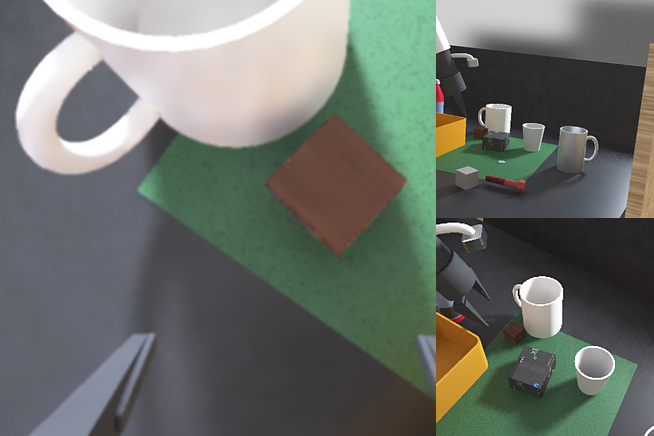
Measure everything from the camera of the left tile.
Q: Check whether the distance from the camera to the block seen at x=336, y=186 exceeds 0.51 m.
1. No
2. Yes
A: 1
